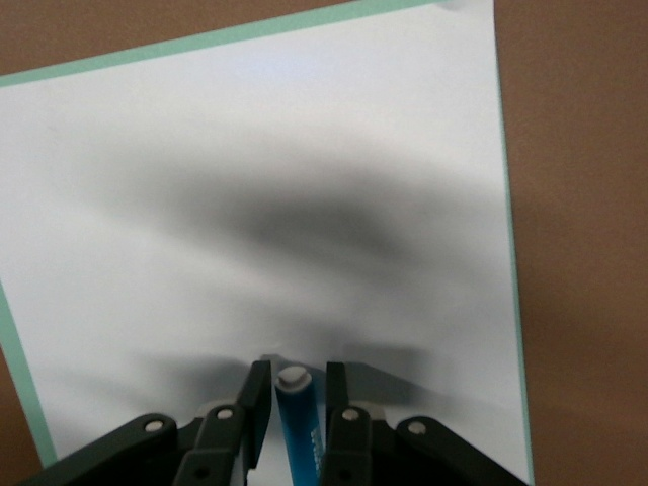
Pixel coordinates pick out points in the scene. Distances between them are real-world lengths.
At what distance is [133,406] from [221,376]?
0.044 metres

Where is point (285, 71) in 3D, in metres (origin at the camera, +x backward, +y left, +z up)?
(-0.145, 0.015, 0.065)

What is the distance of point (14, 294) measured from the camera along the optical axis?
167 millimetres

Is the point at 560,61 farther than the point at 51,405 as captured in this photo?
No

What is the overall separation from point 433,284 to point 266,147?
0.279 ft

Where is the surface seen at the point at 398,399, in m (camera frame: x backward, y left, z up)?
(-0.167, -0.031, -0.066)

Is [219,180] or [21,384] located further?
[21,384]

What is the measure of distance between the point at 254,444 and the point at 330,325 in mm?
53

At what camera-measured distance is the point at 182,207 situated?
0.156 metres

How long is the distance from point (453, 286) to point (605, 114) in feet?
0.278

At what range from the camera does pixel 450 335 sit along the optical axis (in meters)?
0.161

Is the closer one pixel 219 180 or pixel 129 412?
pixel 219 180

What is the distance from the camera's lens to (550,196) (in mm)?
150

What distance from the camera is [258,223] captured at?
0.156 metres

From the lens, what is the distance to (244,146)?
151 millimetres

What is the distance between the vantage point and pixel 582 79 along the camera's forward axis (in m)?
0.142

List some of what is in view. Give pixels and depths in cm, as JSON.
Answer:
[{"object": "blue marker", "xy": [301, 429], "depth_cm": 15.8}]

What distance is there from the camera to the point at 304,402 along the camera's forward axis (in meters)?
0.155
